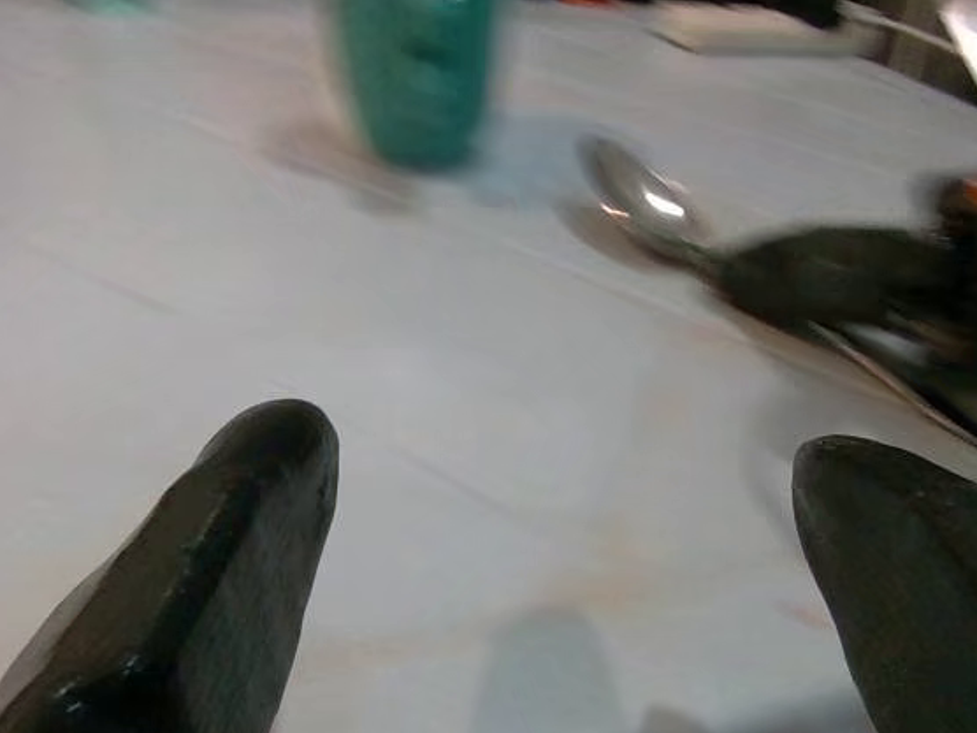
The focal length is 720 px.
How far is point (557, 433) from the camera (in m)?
0.188
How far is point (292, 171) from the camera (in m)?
0.300
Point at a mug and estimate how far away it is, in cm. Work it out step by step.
Position in the image: (412, 69)
Edges: (343, 78), (487, 78)
Apparent size = 487 - 343 = 144 px
Actual size ≈ 5.7 cm
Depth = focal length * actual size / apparent size = 720 * 5.7 / 144 = 28.5 cm
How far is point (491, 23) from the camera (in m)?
0.275
